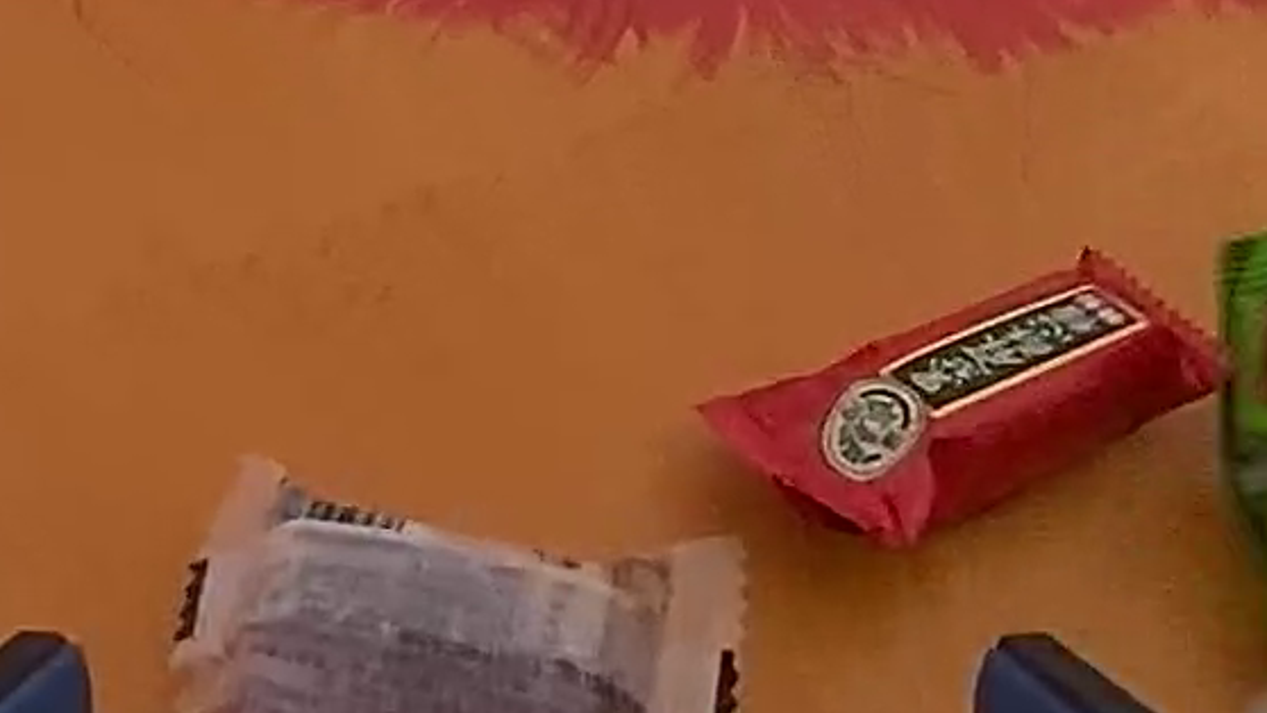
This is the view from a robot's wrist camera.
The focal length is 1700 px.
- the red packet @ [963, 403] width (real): 2.6 centimeters
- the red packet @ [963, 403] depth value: 20.9 centimeters
